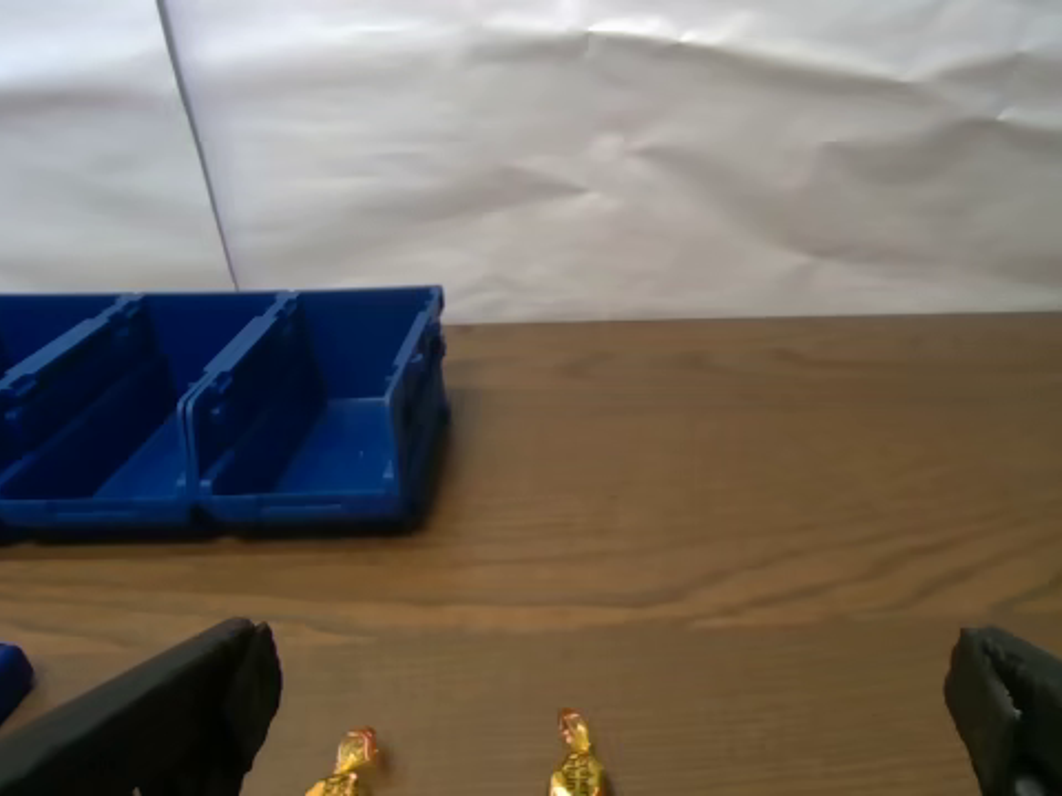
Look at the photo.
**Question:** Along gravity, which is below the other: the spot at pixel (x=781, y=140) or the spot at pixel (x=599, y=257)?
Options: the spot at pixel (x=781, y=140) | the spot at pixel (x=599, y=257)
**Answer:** the spot at pixel (x=599, y=257)

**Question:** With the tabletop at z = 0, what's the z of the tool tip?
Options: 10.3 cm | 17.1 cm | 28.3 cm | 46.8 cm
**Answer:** 17.1 cm

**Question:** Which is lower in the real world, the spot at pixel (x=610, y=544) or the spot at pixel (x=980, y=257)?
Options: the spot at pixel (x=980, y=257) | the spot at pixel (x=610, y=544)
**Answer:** the spot at pixel (x=610, y=544)

